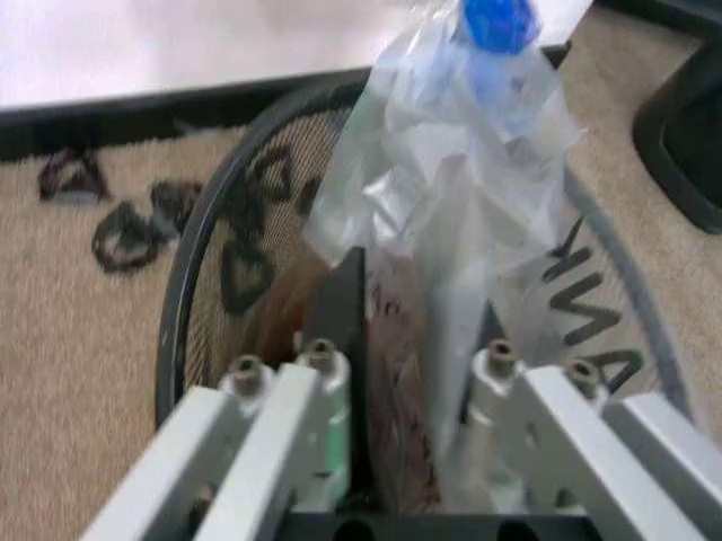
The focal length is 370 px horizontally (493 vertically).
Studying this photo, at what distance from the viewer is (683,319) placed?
558 millimetres

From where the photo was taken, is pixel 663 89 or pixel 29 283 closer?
pixel 29 283

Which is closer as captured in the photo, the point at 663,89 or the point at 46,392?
the point at 46,392

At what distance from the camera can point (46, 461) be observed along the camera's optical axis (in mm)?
306

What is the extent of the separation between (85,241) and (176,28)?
18.9 cm

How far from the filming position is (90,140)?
398mm

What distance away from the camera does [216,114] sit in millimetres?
440

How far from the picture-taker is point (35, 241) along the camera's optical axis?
363 millimetres

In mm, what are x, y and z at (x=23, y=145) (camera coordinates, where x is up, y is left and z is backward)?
(97, 348, -374)

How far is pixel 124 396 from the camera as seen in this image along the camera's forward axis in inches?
13.30

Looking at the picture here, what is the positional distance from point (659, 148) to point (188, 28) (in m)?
0.756

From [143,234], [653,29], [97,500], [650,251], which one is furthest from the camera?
[653,29]

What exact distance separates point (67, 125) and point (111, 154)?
0.144ft

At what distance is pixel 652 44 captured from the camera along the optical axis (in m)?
0.827

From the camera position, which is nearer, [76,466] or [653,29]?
[76,466]

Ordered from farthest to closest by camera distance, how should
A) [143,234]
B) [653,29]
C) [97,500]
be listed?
[653,29] → [143,234] → [97,500]

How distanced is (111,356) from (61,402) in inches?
1.81

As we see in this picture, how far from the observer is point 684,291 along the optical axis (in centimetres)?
58.0

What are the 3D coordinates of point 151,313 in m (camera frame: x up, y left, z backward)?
(-0.033, 0.211, -0.369)

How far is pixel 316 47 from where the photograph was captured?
43.9cm

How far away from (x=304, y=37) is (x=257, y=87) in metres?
0.072

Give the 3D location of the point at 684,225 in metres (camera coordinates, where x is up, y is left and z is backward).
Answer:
(0.059, -0.568, -0.634)

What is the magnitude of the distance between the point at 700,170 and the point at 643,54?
311mm
